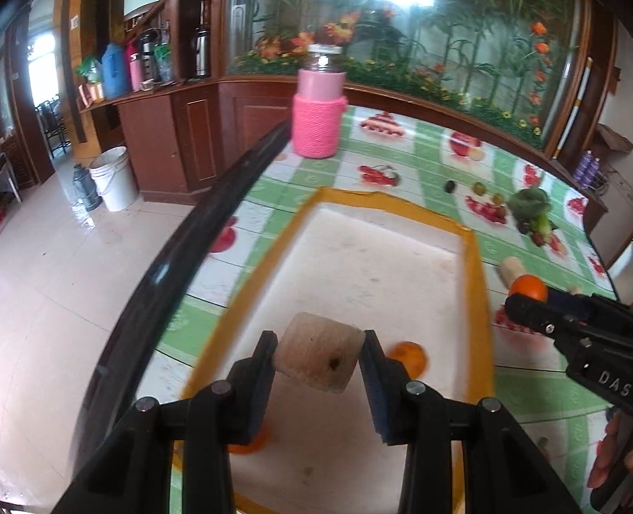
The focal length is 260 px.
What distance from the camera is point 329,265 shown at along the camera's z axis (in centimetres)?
25.4

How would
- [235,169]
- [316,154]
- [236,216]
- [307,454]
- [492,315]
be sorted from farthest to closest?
[316,154] > [235,169] > [236,216] > [492,315] > [307,454]

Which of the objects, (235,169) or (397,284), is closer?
(397,284)

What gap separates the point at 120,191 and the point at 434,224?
177.3 cm

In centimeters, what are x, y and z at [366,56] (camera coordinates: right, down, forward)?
(23.2, -94.8, 94.7)

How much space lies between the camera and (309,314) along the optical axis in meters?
0.106

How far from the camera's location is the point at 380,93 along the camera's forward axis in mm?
969

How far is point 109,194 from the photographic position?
4.162ft

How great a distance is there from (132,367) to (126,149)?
173.3cm

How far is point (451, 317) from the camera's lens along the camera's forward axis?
8.86 inches

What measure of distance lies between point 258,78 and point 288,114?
9.56 inches

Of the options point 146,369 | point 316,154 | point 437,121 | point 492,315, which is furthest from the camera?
point 437,121

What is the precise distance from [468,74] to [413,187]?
43.23 inches

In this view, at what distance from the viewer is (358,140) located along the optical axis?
0.475 meters

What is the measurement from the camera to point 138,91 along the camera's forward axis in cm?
93.8

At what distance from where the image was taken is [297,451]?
14.1cm

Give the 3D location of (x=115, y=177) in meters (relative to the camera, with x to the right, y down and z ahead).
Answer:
(-1.241, -0.510, 1.218)

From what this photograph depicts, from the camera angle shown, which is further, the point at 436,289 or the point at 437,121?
the point at 437,121

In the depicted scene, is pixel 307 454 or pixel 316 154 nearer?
pixel 307 454

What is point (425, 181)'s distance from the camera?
0.399m

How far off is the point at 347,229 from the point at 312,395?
0.180 m

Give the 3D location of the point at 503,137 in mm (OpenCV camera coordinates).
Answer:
(909, -596, 936)

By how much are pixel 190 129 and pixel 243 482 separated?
1.428 meters
